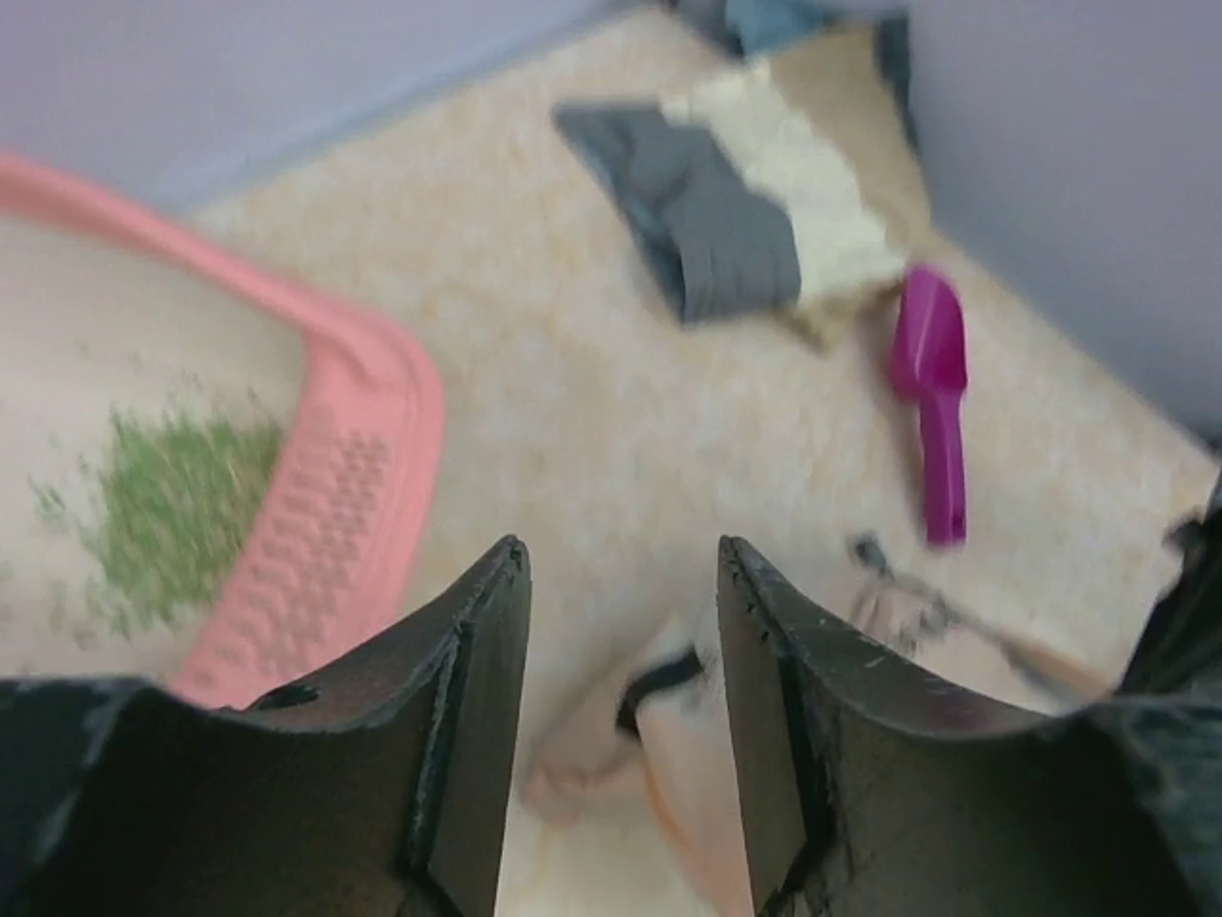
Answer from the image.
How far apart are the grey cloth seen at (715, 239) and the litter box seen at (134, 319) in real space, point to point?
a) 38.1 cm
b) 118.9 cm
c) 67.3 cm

a) 38.1 cm

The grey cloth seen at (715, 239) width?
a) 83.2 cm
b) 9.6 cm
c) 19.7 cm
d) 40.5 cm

b) 9.6 cm

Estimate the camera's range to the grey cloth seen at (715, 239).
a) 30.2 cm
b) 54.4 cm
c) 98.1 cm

b) 54.4 cm

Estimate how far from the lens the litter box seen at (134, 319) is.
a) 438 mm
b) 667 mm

a) 438 mm

